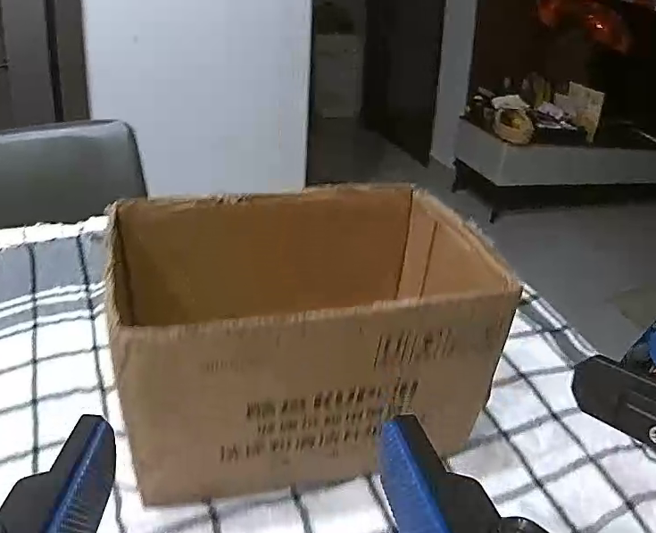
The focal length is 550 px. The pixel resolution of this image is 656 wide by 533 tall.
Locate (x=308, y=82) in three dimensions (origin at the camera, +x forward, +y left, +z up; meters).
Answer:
(1.458, 0.044, 0.507)

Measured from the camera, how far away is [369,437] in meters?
0.33

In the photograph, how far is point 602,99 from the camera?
7.826 feet

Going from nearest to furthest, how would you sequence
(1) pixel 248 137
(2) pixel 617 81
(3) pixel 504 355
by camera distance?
(3) pixel 504 355 < (1) pixel 248 137 < (2) pixel 617 81

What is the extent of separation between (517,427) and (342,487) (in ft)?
0.52

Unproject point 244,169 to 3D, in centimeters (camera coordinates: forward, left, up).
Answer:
(152.5, 23.1, 27.6)

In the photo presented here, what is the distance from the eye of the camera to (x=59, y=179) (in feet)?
2.19

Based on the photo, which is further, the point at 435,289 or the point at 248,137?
the point at 248,137

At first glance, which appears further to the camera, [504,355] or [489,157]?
[489,157]

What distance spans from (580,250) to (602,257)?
108mm

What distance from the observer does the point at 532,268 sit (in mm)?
2115

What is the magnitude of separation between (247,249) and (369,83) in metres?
3.32

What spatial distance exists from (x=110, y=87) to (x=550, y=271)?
1736 millimetres

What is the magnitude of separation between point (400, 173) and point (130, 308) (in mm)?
2595

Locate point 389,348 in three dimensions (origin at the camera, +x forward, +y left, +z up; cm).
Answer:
(29.2, -3.4, -4.4)

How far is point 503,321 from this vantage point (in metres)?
0.31

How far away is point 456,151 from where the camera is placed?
8.643 ft

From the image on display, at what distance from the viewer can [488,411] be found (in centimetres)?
42.6

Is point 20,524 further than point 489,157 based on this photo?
No

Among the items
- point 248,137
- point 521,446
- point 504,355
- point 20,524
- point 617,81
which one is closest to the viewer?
point 20,524

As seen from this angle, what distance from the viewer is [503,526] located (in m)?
0.08

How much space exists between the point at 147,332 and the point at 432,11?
9.411ft

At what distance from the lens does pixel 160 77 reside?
130.1 cm
